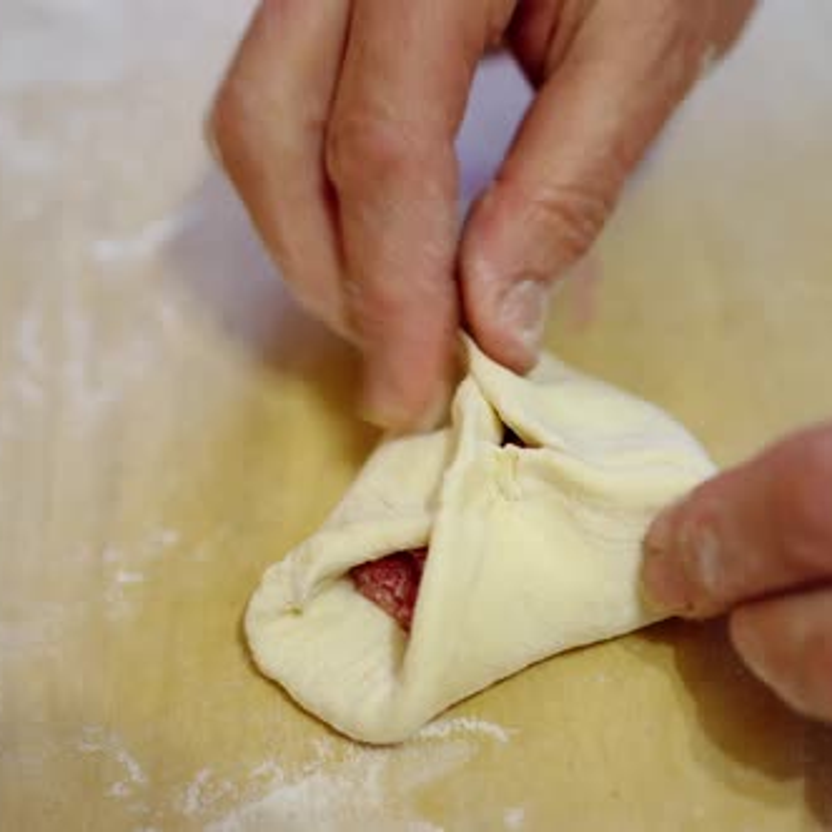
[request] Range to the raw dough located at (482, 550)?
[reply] around 9.1 in
